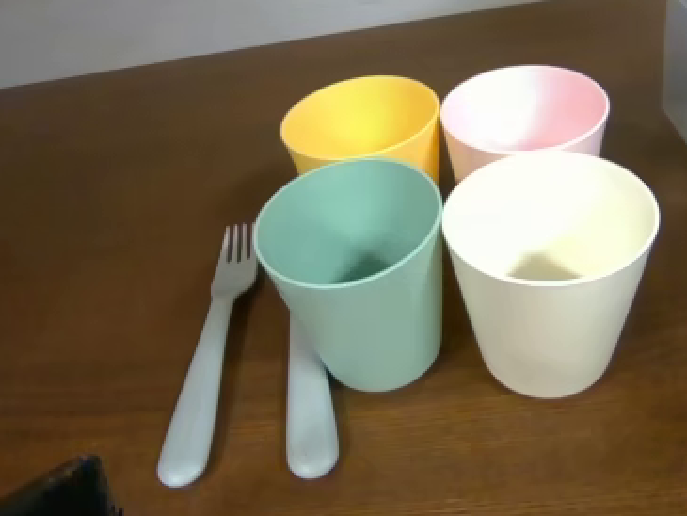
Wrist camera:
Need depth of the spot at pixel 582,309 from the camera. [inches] 8 inches.
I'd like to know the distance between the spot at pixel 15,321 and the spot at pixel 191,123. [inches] 9 inches.
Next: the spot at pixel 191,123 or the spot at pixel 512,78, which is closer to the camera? The spot at pixel 512,78.
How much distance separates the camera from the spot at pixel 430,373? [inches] 11 inches.
